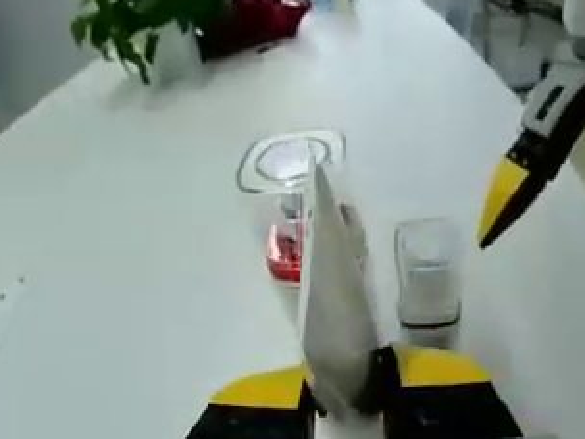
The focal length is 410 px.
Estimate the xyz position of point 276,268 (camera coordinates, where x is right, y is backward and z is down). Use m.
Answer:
(-0.007, -0.166, 0.020)

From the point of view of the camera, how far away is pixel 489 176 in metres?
0.36

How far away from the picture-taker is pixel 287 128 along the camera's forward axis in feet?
1.73

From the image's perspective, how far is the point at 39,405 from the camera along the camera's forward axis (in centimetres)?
26.5

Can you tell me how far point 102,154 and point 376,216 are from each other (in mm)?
462

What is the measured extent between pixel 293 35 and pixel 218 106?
0.38 m

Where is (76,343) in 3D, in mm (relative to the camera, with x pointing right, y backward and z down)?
(-191, -313, 114)

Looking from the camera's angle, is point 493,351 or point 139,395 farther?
point 139,395

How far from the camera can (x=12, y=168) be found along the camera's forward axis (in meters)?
0.67

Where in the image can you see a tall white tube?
(331, 276)

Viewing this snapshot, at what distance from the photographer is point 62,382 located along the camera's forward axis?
282 millimetres

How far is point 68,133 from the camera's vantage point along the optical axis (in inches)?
28.66

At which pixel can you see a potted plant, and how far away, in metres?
[158,0], 0.680 metres

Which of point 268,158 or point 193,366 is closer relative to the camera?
point 268,158

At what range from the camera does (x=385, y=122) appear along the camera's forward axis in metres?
0.48

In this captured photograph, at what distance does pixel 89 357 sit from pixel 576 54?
1.352ft

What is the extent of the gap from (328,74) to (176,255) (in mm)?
427

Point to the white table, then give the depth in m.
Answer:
(66, 280), 0.381 m

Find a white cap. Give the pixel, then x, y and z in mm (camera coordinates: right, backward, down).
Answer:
(428, 274), at (53, -154, 22)

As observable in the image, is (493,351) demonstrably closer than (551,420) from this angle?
No

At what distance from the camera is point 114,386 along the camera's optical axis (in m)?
0.28
